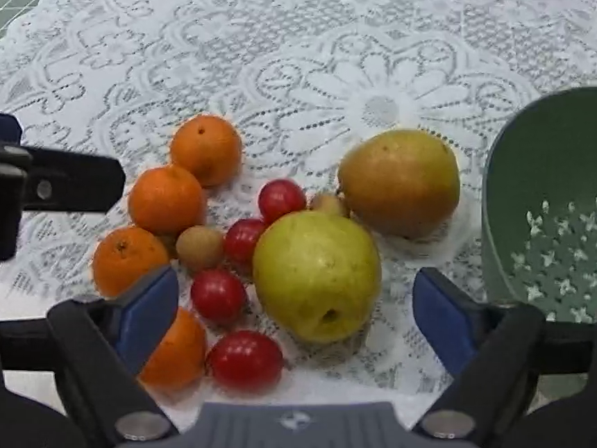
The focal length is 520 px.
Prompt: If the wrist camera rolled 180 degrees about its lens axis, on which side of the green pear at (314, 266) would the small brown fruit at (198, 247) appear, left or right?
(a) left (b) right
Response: b

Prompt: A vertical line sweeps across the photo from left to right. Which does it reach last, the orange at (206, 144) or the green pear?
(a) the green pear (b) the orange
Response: a

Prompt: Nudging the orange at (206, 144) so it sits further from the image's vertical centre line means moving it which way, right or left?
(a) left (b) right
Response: a

